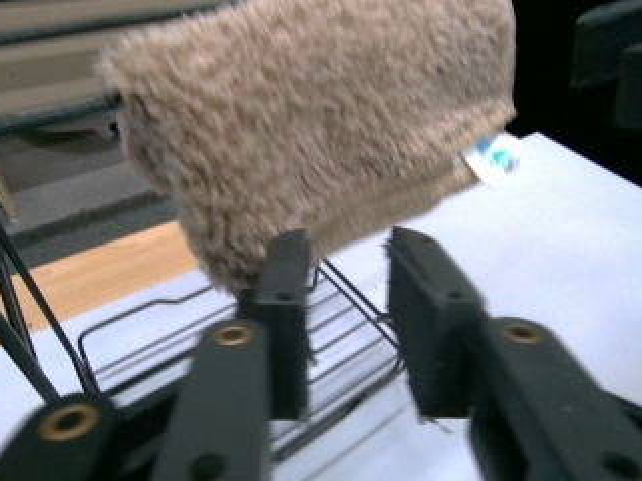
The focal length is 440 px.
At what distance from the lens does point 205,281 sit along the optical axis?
0.403m

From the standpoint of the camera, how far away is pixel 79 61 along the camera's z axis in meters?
1.165

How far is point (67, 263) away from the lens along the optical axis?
1.388 feet

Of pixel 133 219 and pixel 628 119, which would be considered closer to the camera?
pixel 628 119

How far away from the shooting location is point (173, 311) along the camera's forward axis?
37.4 centimetres

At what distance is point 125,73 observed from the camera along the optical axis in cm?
10.0

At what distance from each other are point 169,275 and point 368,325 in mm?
197

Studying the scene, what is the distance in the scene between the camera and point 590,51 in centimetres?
15.9

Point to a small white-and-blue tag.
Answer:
(492,159)

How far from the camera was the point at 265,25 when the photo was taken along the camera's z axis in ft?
0.376

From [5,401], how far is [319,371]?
9.09 inches

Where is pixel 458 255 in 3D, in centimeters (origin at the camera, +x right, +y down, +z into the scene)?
(14.3, 1.6, 46.0)

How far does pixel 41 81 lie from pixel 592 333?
1342 millimetres

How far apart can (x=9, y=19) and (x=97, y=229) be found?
57.8cm

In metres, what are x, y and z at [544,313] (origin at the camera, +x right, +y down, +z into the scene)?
(0.208, 0.068, 0.412)

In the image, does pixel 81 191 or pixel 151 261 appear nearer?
pixel 151 261

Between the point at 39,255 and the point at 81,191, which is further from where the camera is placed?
the point at 81,191

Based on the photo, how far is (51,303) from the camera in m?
0.384
